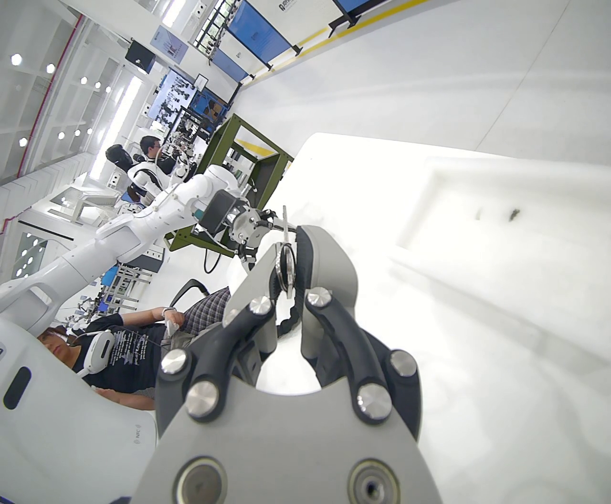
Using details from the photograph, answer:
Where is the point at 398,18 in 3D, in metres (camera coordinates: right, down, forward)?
(0.844, -1.865, 1.769)

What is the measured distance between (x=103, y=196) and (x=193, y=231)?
17.069 feet

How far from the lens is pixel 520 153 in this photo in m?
0.792

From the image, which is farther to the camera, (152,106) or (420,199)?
(152,106)

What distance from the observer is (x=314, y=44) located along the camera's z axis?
2922 mm

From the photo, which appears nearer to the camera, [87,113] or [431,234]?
[431,234]

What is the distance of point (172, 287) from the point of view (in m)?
3.471

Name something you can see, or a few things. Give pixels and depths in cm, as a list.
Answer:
- key [284, 260]: 11.4 cm

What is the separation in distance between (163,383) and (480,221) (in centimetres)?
35.5

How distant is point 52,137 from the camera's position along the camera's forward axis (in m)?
4.158

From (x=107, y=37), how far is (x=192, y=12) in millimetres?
1667

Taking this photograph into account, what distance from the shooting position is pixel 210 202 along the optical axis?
1.211 ft

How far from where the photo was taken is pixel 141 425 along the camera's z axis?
1.407ft

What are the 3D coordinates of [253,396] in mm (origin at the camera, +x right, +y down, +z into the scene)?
(-12, 43, 62)

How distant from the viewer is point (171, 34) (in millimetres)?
3697

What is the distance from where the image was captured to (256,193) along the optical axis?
4.654 feet

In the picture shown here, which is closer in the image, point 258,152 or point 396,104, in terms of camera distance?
point 396,104

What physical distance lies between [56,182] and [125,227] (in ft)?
20.257
